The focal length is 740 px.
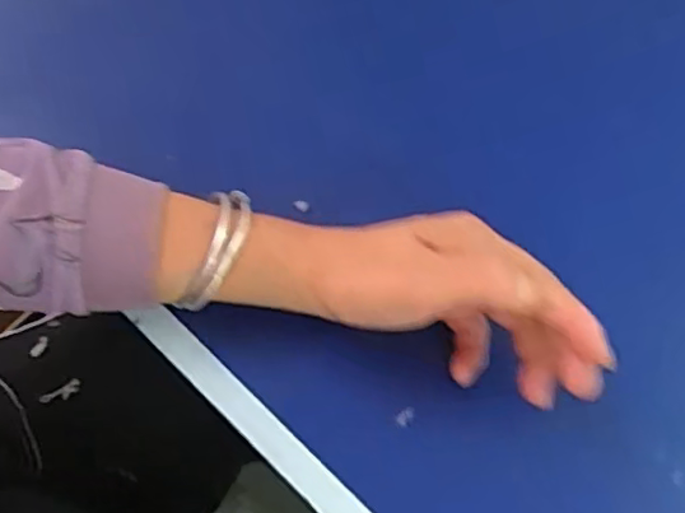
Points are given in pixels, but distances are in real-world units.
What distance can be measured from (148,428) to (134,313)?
0.132 meters

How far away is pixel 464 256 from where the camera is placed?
1.117 feet

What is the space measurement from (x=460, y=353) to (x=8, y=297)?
0.783ft

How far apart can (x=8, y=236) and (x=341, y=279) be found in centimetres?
16.7

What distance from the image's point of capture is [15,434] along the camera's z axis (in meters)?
0.463

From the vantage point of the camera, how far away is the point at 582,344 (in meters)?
0.356

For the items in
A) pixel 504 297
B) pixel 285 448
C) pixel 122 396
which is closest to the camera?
pixel 504 297

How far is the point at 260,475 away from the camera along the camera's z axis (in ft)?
2.890

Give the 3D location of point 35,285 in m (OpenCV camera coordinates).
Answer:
(-0.156, 0.015, 0.362)

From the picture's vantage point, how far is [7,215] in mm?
354

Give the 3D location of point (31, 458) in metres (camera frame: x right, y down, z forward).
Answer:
(-0.200, 0.130, 0.459)

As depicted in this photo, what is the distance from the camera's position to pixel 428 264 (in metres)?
0.343

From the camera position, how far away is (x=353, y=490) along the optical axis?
15.42 inches

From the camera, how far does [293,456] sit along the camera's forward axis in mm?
387

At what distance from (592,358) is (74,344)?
0.333 metres

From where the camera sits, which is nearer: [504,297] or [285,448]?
[504,297]

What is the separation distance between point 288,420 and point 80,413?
6.87 inches

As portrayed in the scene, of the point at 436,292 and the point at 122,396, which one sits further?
the point at 122,396

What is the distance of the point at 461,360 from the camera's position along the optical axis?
0.398m

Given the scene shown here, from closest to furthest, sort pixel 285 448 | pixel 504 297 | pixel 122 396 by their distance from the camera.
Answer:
pixel 504 297 < pixel 285 448 < pixel 122 396

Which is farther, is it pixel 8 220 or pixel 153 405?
pixel 153 405

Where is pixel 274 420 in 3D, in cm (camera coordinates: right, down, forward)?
(-3.7, 8.7, 39.3)

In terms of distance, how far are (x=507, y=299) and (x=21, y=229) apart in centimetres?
23.6
